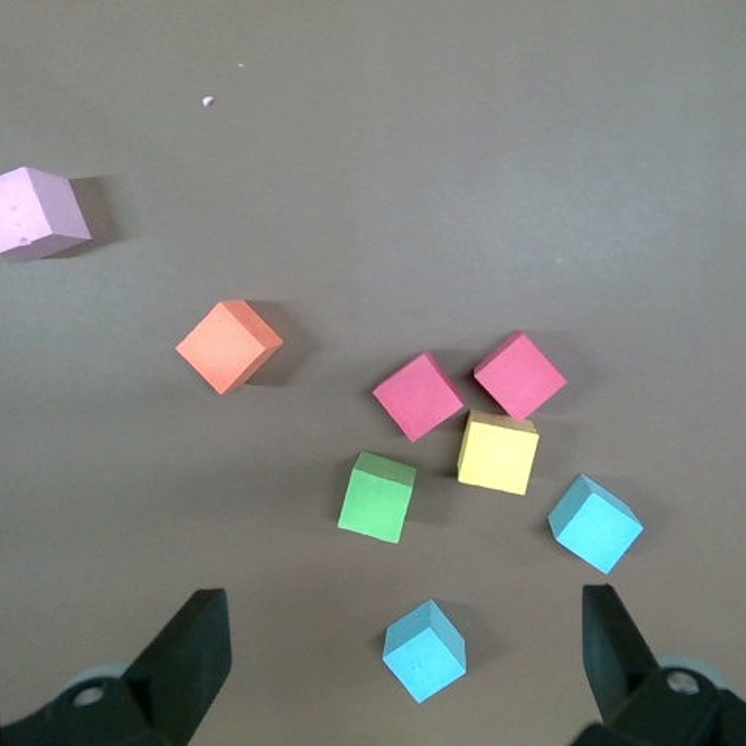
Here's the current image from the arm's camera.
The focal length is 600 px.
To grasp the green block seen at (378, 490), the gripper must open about six centimetres.
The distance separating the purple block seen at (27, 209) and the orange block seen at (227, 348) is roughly twenty-two centimetres.
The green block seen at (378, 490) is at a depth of fifty-six centimetres.
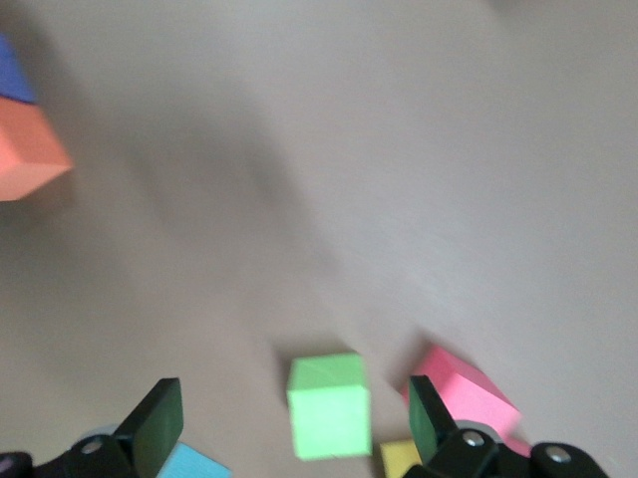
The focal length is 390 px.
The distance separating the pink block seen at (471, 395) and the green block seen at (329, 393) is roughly eleven centimetres.
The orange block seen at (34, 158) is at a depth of twenty-nine centimetres.
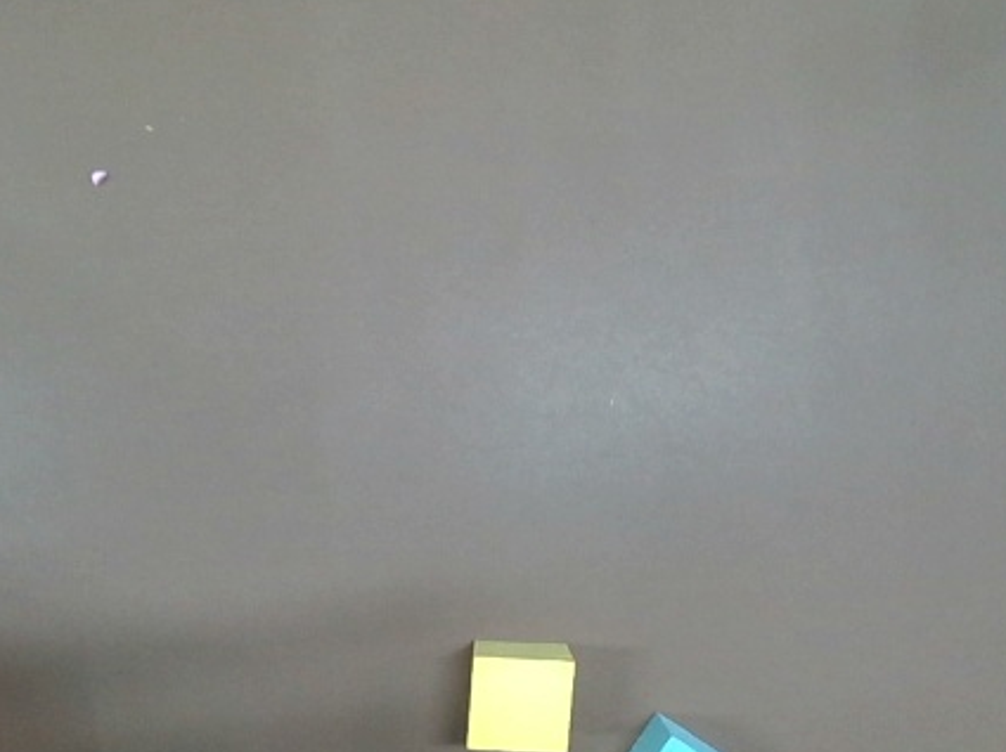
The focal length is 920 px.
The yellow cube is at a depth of fifty-seven centimetres.
